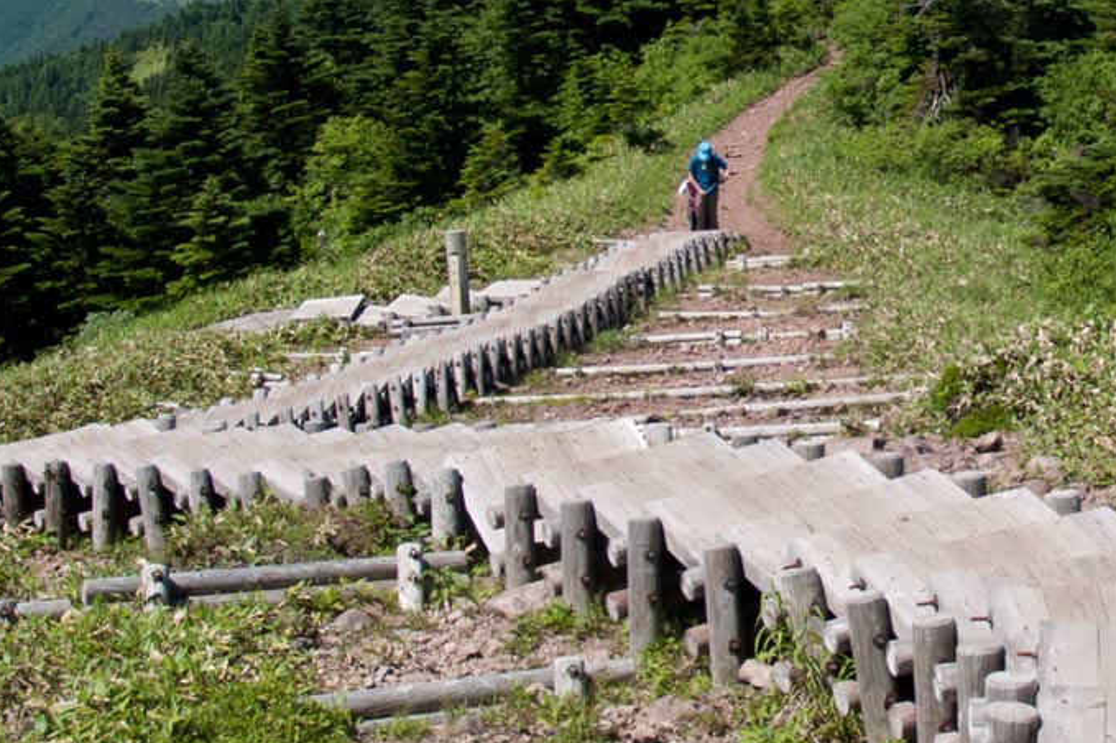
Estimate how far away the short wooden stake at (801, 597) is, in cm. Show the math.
Edges: (790, 565), (810, 634)
Physical span ≈ 34.9 cm
Apparent span = √((810 − 790)² + (634 − 565)²) = 72 px
Focal length ≈ 1740 px
Depth = focal length × physical span ÷ apparent span = 1740 × 34.9 ÷ 72 = 843.4 cm
